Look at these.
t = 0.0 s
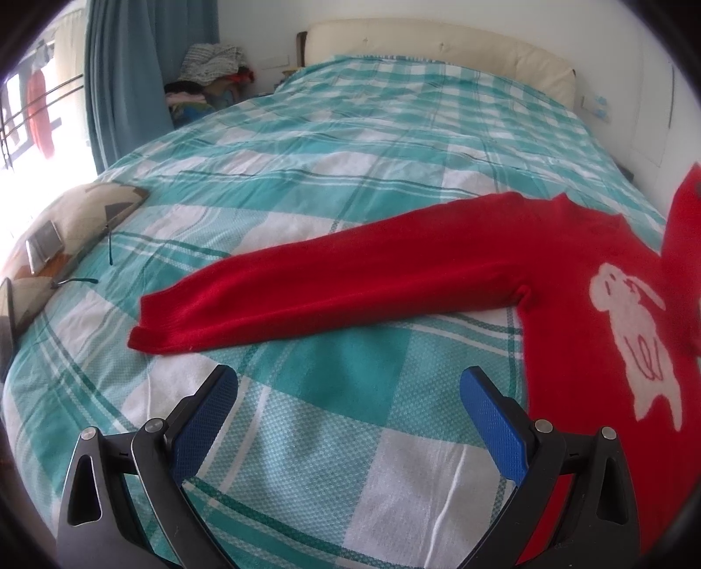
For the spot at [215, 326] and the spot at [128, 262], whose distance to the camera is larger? The spot at [128, 262].
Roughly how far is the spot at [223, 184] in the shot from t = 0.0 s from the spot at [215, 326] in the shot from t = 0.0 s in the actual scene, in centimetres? ~30.4 centimetres.
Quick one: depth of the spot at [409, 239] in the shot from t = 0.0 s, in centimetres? ~26.6 centimetres.
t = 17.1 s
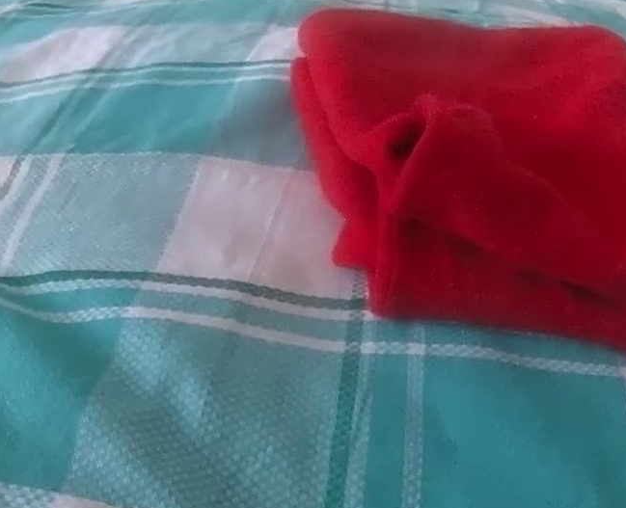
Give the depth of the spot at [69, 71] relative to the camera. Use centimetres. ~35.0 centimetres.
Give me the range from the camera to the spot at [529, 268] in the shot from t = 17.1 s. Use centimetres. ~21.0 centimetres.
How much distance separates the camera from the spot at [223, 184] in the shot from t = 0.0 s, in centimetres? ~40.1 centimetres.
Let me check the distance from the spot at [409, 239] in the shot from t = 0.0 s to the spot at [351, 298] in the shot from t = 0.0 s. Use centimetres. ~9.5 centimetres.
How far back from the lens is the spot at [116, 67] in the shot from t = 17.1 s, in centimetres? ~34.9 centimetres.
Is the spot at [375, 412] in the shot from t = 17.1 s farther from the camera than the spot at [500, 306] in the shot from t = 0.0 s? No.
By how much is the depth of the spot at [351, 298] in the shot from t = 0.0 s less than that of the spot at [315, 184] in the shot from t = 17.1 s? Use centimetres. 4.7 centimetres.
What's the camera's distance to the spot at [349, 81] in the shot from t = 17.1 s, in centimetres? ~27.1 centimetres.
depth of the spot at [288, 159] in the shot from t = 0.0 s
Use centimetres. ~43.5 centimetres.
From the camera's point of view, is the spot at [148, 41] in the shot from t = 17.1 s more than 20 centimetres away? Yes.
